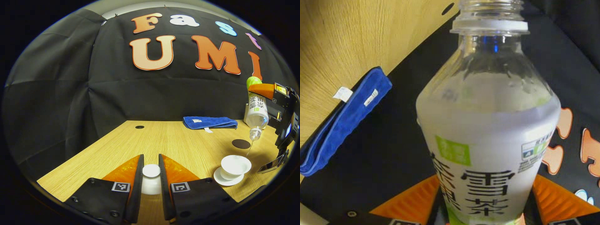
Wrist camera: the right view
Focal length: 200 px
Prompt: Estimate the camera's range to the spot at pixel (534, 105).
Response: The depth is 0.065 metres.

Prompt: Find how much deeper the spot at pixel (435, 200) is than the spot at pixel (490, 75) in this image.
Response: 0.040 metres more distance.

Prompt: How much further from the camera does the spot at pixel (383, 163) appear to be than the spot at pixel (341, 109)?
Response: 0.064 metres.

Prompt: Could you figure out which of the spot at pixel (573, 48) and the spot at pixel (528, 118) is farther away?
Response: The more distant is the spot at pixel (573, 48).

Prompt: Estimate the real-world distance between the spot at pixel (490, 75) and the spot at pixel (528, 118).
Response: It comes to 0.022 metres.

